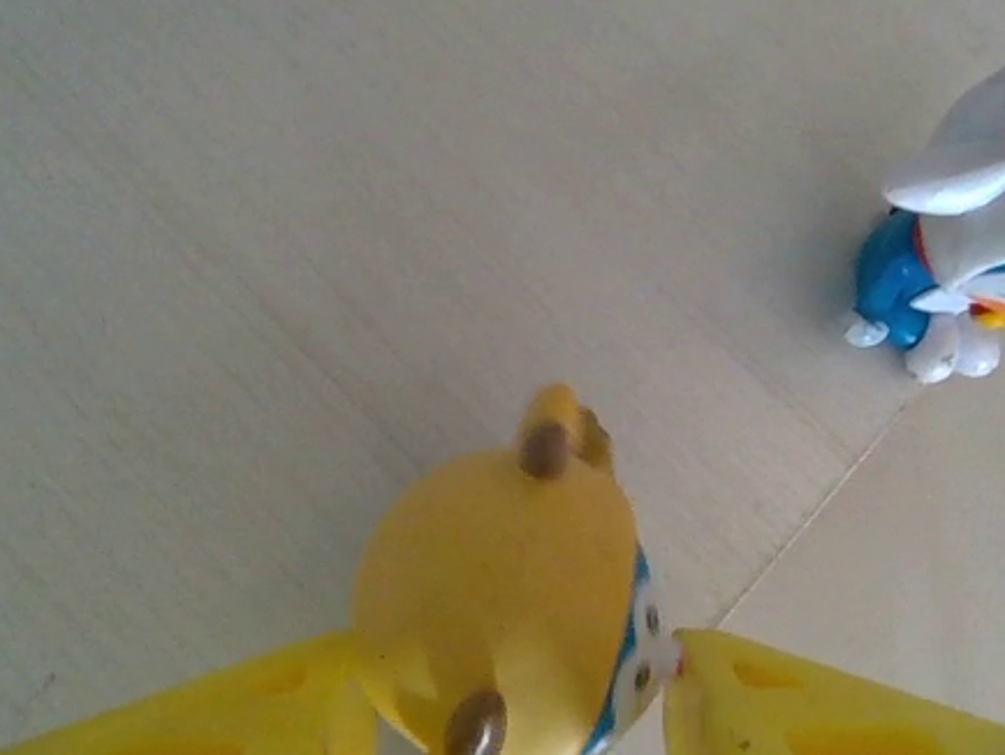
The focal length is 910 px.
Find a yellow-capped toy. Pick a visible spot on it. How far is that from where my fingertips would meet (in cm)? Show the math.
Where the fingertips would meet: at (521, 678), depth ≈ 9.4 cm
Yellow-capped toy: at (517, 647), depth ≈ 7.9 cm
Ahead = object depth - fingertip depth = 7.9 - 9.4 = -1.5 cm
Right of the fingertips ≈ -0.1 cm
Down from the fingertips ≈ -0.8 cm
Straight-line distance = sqrt(ahead^2 + right^2 + down^2) = sqrt((-1.5)^2 + (-0.1)^2 + (-0.8)^2) = 1.7 cm
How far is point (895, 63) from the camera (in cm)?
13.3
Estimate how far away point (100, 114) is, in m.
0.120
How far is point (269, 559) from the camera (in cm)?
11.0
